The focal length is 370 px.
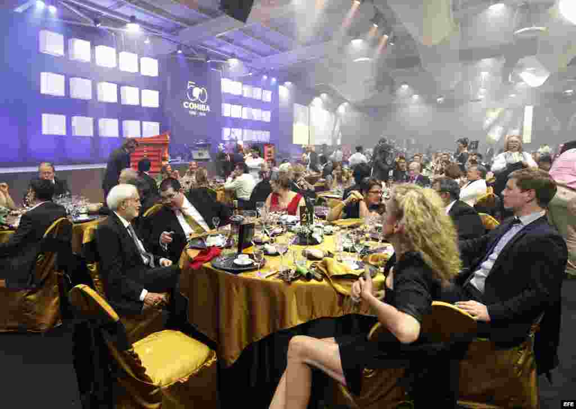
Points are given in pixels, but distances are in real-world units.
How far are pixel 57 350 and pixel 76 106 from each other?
8.61 meters

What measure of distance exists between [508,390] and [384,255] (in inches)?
39.2

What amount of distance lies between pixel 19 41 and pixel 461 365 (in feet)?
34.1

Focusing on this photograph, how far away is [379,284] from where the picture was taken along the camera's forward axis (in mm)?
2150

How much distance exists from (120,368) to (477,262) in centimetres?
224

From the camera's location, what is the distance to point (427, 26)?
412 inches

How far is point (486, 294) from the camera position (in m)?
2.23

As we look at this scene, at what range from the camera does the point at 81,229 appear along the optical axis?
3.83 metres

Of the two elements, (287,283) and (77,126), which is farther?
(77,126)

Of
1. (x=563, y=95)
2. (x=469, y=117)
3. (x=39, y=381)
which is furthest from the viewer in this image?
(x=469, y=117)

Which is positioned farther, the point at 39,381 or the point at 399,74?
the point at 399,74

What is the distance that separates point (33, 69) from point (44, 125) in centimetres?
128

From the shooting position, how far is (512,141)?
5.80 meters

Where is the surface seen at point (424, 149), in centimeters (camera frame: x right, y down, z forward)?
(595, -238, 1612)

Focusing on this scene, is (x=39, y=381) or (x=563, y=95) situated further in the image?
(x=563, y=95)

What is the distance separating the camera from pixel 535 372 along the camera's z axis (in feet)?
6.93

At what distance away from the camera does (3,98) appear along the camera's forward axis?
805cm

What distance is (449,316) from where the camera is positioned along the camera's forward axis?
141 centimetres

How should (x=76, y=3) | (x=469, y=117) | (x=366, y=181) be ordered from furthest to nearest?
(x=469, y=117), (x=76, y=3), (x=366, y=181)

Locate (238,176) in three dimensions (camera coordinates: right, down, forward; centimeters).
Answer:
(-85, -49, 636)

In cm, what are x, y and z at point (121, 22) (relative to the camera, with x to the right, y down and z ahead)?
(-479, -526, 1069)

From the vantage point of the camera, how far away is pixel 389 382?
1.67 meters

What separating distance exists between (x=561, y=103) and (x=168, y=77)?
42.4ft
